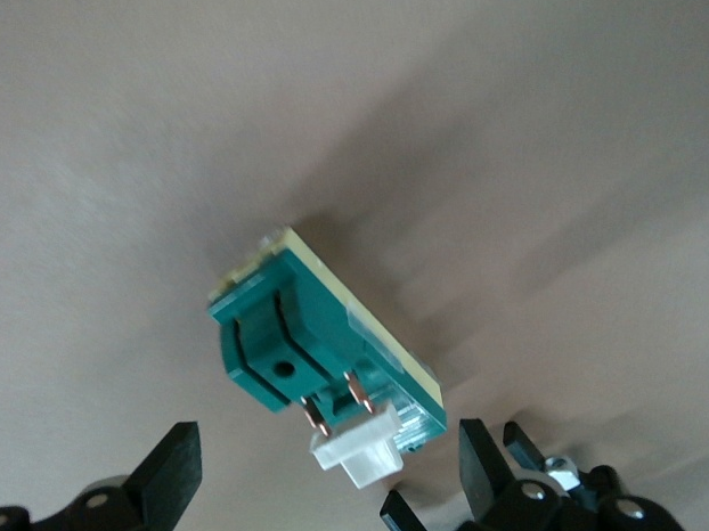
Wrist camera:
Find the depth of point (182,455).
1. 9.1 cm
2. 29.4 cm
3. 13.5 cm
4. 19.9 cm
3.
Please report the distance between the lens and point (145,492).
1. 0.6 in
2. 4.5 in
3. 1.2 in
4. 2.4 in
2.
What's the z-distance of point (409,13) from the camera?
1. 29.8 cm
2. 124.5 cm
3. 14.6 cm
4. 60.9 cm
3.
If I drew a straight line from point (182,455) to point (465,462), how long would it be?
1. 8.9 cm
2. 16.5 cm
1.
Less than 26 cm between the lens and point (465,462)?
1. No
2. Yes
2.
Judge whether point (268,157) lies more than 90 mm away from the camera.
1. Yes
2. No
1.
